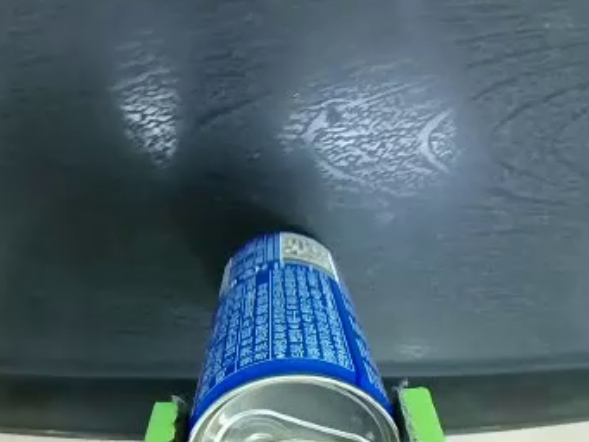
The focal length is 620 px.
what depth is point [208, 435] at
The camera is 13.9 centimeters from point [208, 435].
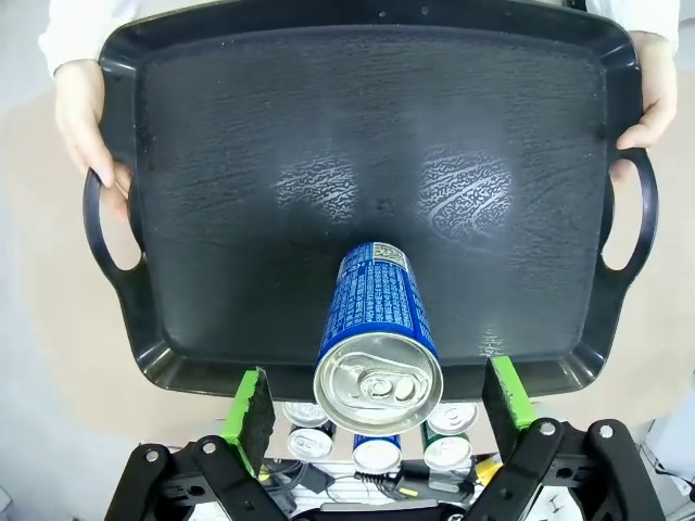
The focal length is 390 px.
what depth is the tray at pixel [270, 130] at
The camera is 30.5 centimeters from the tray at pixel [270, 130].
